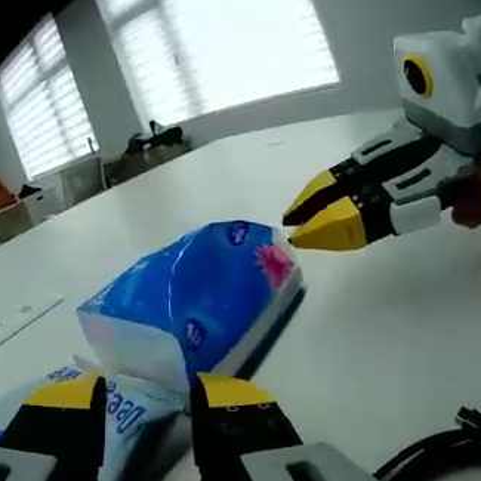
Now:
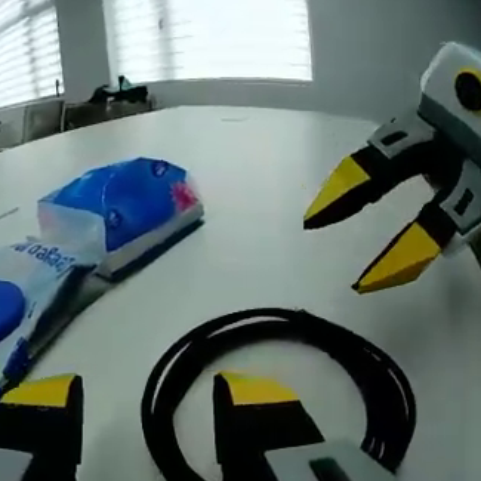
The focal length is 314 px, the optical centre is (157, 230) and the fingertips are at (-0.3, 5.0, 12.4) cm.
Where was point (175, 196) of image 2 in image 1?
[265, 266]
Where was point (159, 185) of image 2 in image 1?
[241, 257]
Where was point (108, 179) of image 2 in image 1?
[175, 264]
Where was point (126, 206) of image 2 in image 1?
[205, 308]
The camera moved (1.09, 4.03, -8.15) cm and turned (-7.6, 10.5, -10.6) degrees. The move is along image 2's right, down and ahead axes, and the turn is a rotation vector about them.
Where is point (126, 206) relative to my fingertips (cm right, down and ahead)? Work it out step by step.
In image 1: (205, 308)
Lens distortion: small
Without the rotation = (205, 308) rotated by (7.6, -10.5, 10.6) degrees = (136, 267)
Parallax in y = 267 - 206 = 61 px
Pixels from centre = 267 - 230 = 37 px
Depth = (focal length * move down - pixels from centre * move ahead) / parallax = (314 * 4.03 - 37 * (-8.15)) / 61 = (1265.42 - (-301.55)) / 61 = 1566.97 / 61 = 25.7 cm
Right of the camera = (x - centre x) * depth / focal length = (126 - 157) * 25.7 / 314 = -2.5 cm
Down from the camera = (y - centre y) * depth / focal length = (206 - 230) * 25.7 / 314 = -2.0 cm
Offset = (right, down, depth) - fingertips = (-2.5, -2.0, 25.7) - (-0.3, 5.0, 12.4) = (-2.2, -7.0, 13.3) cm
Would the fingertips close on that exact spot? no
